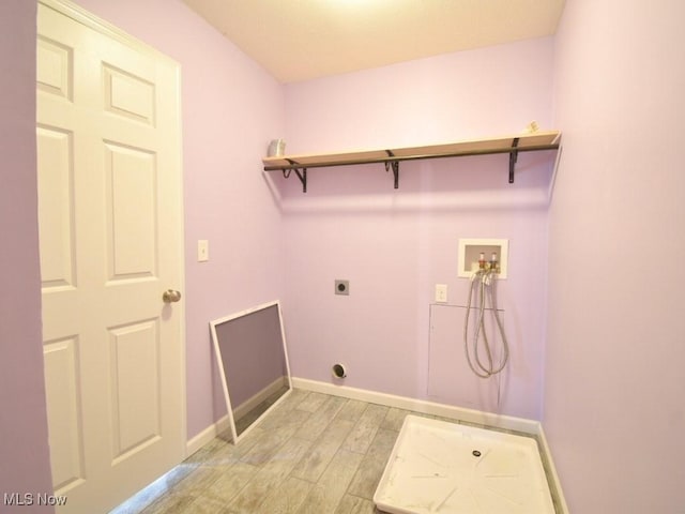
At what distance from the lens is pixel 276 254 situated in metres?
2.47

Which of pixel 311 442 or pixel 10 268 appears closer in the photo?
pixel 10 268

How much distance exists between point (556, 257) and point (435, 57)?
148 centimetres

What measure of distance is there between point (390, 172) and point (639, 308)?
5.37ft

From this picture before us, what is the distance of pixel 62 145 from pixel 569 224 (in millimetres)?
2112

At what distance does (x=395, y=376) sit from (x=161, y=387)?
4.90ft

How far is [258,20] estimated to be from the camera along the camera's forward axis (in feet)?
5.75

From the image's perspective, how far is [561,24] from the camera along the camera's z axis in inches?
66.0

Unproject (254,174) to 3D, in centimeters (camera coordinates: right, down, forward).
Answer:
(-62, -58, 220)

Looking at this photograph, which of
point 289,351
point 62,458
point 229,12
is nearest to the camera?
point 62,458

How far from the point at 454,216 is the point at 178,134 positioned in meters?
1.70

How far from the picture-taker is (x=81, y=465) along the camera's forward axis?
1.27 meters

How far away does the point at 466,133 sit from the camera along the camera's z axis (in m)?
2.03

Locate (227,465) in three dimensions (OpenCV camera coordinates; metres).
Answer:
(-0.62, 1.12, 1.68)

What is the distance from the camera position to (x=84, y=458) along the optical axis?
128cm

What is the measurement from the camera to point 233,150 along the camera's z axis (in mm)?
2016

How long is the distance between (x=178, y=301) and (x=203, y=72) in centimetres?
129

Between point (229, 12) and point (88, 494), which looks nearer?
point (88, 494)

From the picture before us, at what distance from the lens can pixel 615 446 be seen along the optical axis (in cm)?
89

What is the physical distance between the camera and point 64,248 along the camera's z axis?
3.95ft

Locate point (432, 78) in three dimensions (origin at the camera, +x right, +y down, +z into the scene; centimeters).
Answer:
(60, -118, 209)

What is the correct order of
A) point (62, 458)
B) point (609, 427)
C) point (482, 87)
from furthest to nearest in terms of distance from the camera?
point (482, 87)
point (62, 458)
point (609, 427)

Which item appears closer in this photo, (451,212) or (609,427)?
(609,427)
